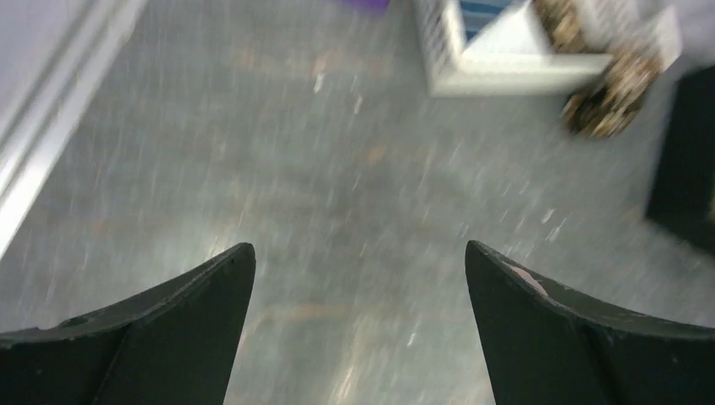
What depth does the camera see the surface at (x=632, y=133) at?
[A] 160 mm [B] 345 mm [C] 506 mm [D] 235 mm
[C]
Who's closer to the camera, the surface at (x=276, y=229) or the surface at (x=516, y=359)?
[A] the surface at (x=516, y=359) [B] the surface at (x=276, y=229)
[A]
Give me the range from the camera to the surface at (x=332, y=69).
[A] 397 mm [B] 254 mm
[A]
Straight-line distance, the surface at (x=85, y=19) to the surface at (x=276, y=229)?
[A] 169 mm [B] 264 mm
[B]
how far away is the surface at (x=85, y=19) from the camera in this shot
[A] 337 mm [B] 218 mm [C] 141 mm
[A]
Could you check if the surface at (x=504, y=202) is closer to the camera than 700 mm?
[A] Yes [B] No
[A]
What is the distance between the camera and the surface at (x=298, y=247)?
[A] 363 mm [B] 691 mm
[A]
